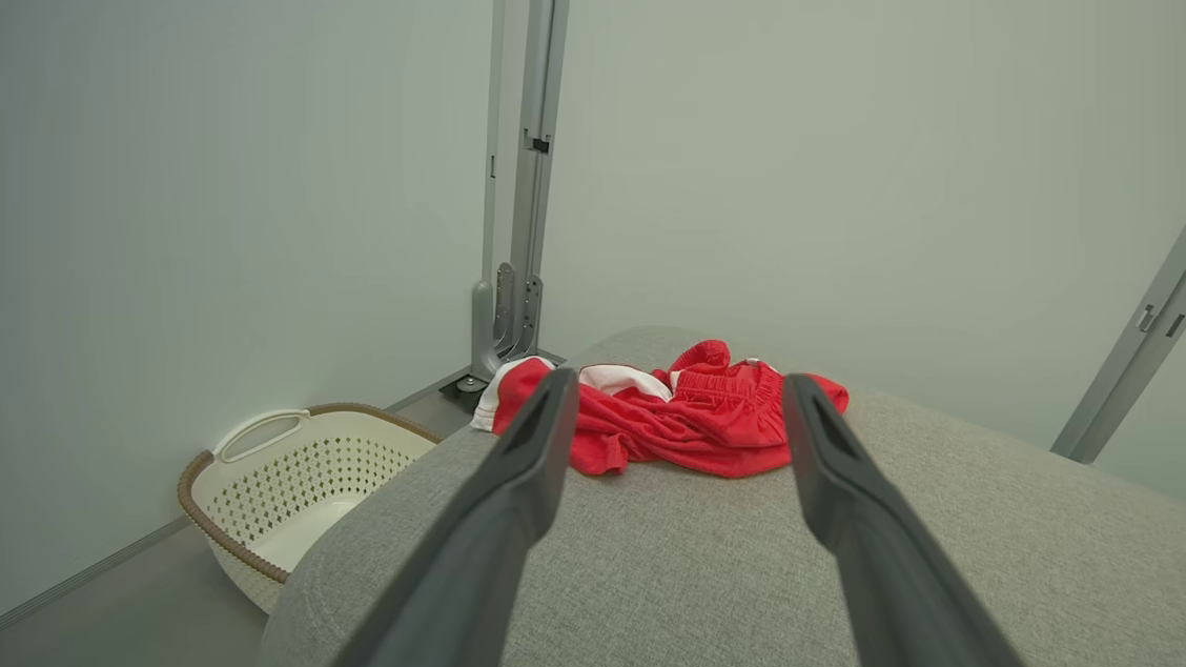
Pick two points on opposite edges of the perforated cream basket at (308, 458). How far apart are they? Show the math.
Real size ≈ 19.8 cm
Edges: (215, 553), (361, 405)
Size in pixels = √((361 - 215)² + (553 - 405)²) = 208 px
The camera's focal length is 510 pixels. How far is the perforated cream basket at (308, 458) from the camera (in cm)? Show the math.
Distance from the camera = focal length × real size / size in pixels = 510 × 19.8 / 208 = 48.5 cm
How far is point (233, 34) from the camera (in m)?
0.418
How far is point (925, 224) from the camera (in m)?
0.677
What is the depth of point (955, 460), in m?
0.415
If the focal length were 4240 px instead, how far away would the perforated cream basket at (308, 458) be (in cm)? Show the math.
Distance from the camera = focal length × real size / size in pixels = 4240 × 19.8 / 208 = 403.6 cm
